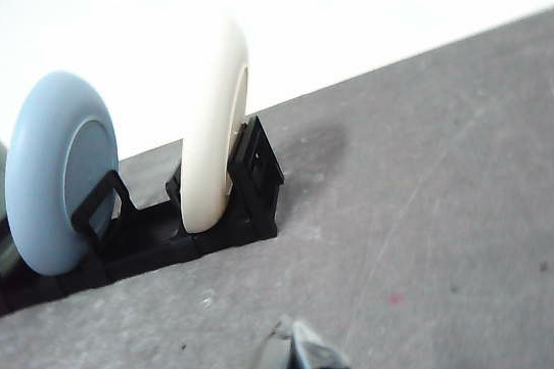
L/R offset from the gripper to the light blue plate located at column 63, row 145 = 19.6 cm to the left.
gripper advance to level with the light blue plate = 28.7 cm.
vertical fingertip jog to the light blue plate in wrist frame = 0.7 cm up.
